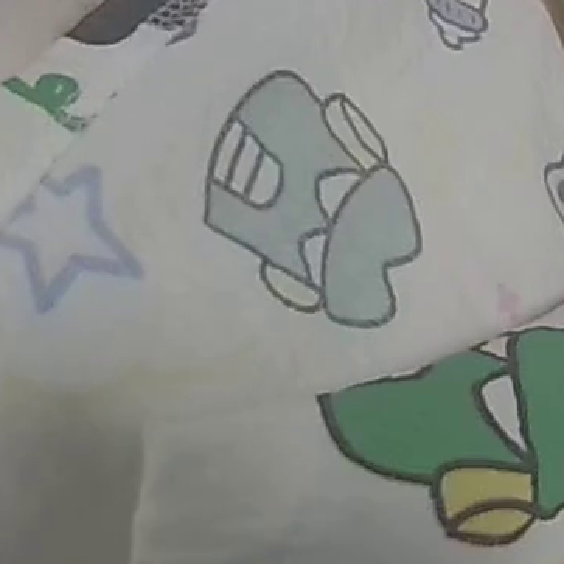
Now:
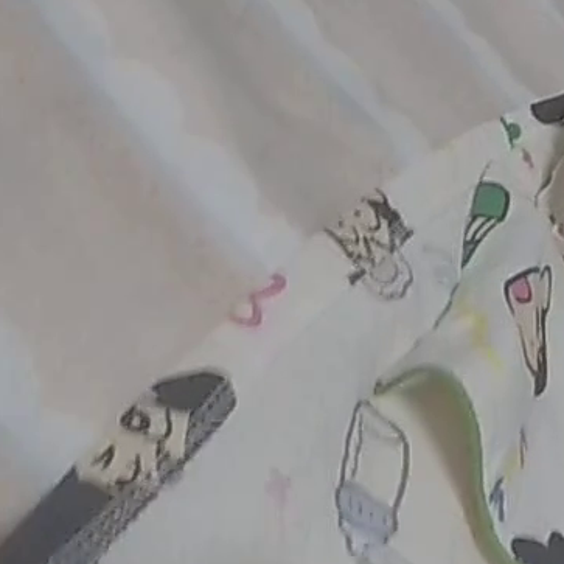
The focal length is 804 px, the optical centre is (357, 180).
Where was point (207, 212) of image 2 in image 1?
out of view
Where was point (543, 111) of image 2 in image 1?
out of view
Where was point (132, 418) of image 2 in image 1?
out of view
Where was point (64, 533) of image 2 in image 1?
out of view
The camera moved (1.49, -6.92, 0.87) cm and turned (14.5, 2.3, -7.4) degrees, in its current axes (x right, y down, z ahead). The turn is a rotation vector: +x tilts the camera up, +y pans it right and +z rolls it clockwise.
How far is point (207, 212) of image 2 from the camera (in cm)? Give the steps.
Match in image 1: out of view, so can't triangulate
Depth ≈ 20.2 cm
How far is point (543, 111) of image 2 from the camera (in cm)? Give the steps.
Match in image 1: out of view, so can't triangulate
Depth ≈ 31.6 cm
